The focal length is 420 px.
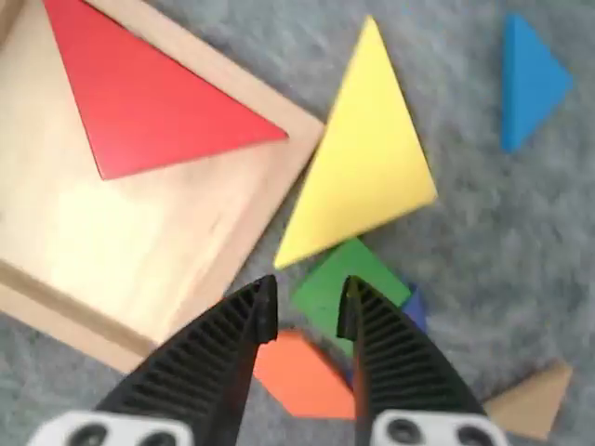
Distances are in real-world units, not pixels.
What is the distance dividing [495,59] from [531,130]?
31 mm

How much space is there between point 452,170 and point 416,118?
25 millimetres

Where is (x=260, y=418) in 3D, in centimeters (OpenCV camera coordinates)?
(-1.9, 8.4, 18.1)

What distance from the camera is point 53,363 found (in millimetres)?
174

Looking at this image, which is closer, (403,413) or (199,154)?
(403,413)

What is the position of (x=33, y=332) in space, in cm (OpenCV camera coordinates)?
(-11.1, 4.4, 17.1)

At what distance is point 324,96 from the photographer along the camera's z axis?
0.16 m

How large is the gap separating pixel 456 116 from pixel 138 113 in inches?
4.68

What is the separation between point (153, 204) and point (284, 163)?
53mm

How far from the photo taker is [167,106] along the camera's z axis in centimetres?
14.9

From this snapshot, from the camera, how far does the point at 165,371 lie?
0.09 meters

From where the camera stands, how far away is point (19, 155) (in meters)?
0.15

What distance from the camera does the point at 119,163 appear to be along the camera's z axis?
0.15 m

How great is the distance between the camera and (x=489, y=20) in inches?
6.27

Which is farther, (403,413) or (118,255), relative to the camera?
(118,255)

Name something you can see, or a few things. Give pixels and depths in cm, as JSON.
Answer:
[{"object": "yellow triangle", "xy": [366, 177], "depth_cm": 15.7}, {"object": "tan triangle", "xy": [530, 404], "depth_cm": 17.9}, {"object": "small blue triangle", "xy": [530, 79], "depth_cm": 15.5}, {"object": "green square", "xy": [372, 273], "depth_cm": 16.5}]

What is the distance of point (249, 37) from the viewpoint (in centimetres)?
15.5
